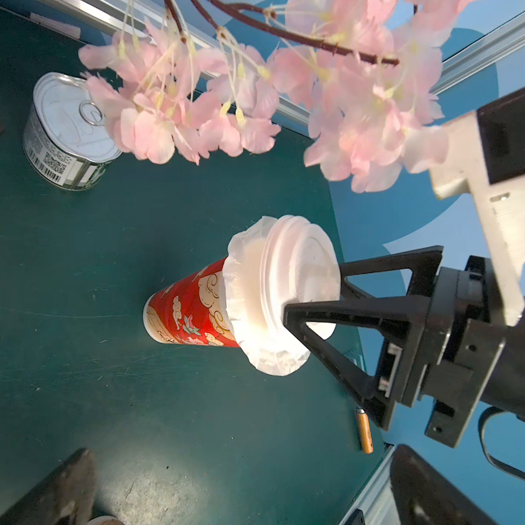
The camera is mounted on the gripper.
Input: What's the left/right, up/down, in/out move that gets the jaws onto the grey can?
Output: left by 5.8 in, up by 2.9 in, forward by 8.2 in
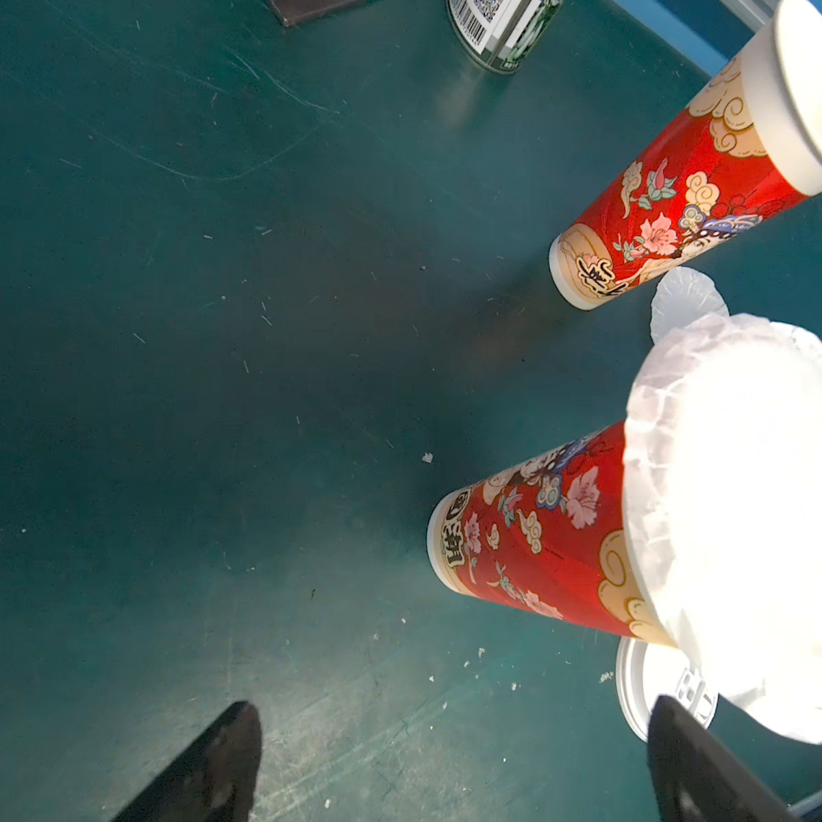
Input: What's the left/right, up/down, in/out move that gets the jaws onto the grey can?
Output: right by 1.3 in, up by 7.4 in, forward by 14.1 in
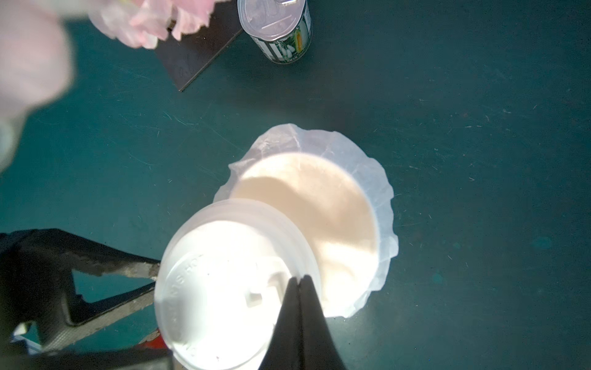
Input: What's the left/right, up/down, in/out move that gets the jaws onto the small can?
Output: left by 0.9 in, up by 5.0 in, forward by 8.2 in
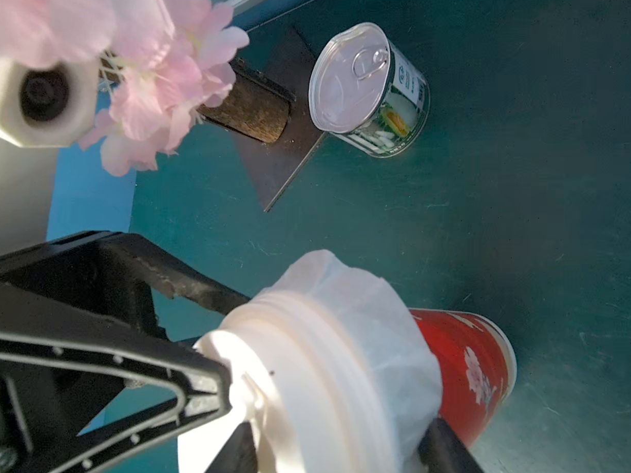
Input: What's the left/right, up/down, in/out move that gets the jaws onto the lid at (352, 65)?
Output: right by 0.5 in, up by 3.6 in, forward by 8.9 in
